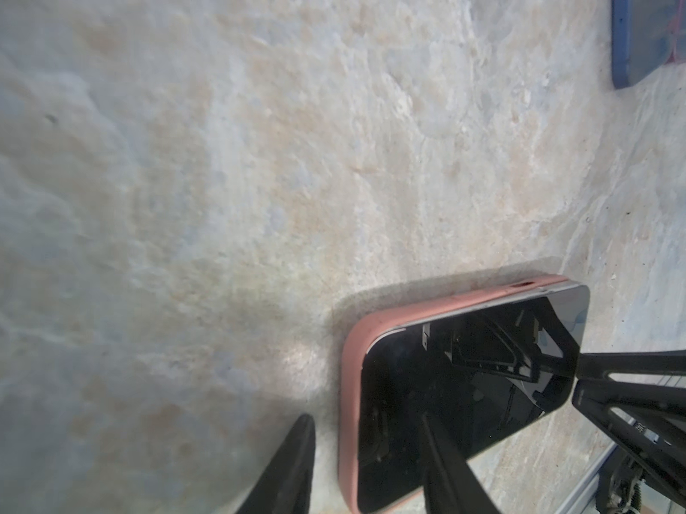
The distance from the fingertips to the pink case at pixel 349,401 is 0.01 metres.
